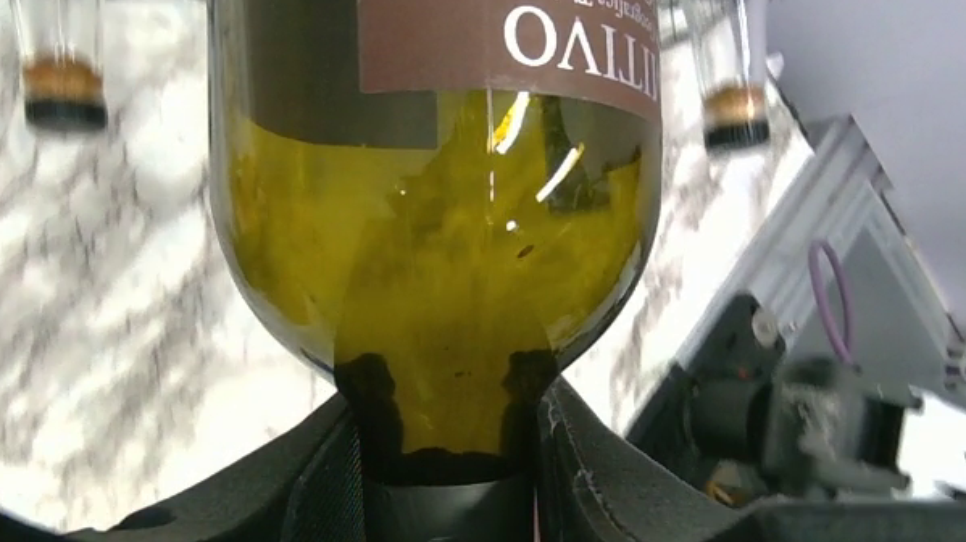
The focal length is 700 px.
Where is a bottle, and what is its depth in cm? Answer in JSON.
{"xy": [436, 54], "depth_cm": 8.5}
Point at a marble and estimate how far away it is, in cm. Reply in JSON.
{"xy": [45, 371], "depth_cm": 31.6}
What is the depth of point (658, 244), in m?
0.51
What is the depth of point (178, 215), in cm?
34.6
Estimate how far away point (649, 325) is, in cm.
50.4
